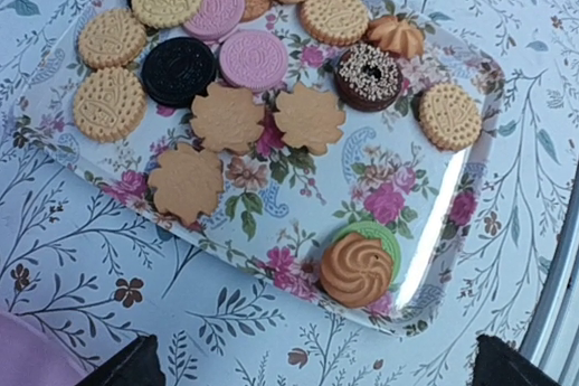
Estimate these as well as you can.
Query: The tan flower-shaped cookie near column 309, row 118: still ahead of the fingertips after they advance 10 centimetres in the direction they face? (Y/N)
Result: Y.
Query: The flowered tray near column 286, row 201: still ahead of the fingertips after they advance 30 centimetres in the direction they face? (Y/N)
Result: N.
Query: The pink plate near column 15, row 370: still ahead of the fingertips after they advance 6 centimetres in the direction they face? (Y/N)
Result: N.
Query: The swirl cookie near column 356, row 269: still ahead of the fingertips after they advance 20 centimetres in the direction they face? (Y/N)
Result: N.
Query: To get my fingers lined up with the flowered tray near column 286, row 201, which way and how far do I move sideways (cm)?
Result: Left 2 centimetres.
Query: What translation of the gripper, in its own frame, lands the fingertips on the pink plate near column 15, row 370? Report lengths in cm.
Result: Measured from the fingertips in the end effector's frame, the pink plate near column 15, row 370 lies 18 centimetres to the left, 9 centimetres down and 3 centimetres forward.
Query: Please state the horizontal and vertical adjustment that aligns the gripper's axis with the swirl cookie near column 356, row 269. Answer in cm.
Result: Shift 2 centimetres to the right and 4 centimetres down.
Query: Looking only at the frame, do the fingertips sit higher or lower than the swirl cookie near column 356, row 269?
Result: In the frame, the fingertips appear lower than the swirl cookie near column 356, row 269.
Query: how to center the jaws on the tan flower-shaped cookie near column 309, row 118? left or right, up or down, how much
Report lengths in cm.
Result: Left 1 centimetre, then up 2 centimetres.
